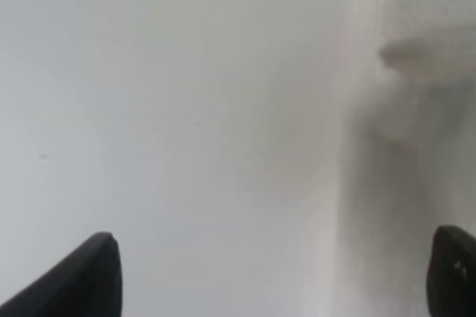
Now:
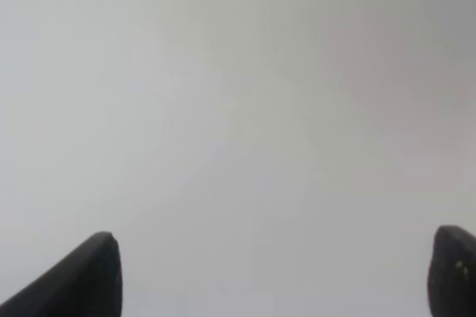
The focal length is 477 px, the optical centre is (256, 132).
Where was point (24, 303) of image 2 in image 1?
on the gripper
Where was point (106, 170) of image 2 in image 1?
out of view
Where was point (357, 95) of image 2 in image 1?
hidden
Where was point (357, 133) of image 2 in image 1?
hidden
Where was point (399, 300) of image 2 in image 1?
out of view
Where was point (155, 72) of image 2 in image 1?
out of view
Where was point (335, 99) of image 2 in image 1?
hidden
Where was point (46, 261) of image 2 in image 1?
out of view
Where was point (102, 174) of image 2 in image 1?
out of view
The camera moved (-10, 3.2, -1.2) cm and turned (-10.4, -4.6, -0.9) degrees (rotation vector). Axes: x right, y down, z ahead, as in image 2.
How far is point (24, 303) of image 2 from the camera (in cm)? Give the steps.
Match in image 1: it moves with the camera, so can't triangulate
Depth ≈ 8.8 cm
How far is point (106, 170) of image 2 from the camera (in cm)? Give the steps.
Match in image 1: out of view, so can't triangulate
Depth ≈ 24.0 cm
